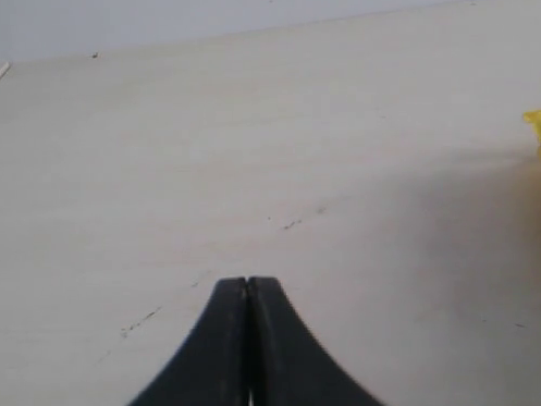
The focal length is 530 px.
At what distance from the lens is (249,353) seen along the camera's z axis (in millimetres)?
99

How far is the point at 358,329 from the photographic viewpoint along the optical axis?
29.9cm

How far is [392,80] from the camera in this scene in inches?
20.01

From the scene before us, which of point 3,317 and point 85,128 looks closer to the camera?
point 3,317

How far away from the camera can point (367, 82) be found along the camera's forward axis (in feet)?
1.684

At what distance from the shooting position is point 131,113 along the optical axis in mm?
520

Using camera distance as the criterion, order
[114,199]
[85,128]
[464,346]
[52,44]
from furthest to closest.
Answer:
[52,44], [85,128], [114,199], [464,346]

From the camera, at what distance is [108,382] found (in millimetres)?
290

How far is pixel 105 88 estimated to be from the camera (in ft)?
1.875

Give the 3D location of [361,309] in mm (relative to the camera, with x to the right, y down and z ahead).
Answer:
(51, 60, 309)

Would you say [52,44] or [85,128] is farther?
[52,44]

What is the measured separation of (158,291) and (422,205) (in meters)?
0.184

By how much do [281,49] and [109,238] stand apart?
31.8 cm

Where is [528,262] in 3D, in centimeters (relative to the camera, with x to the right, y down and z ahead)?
(14.7, 3.4, 32.0)

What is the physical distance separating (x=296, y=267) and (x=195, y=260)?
0.067 m

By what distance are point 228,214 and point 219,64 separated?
258 millimetres

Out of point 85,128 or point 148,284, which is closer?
point 148,284

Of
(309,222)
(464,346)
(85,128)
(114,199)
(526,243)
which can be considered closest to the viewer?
(464,346)

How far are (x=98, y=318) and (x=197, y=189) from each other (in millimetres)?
128

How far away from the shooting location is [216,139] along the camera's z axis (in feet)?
1.528

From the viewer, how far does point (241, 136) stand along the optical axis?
18.32 inches

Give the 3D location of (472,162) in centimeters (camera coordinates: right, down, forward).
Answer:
(14.6, -3.0, 39.7)

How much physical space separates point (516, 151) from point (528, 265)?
0.374 feet
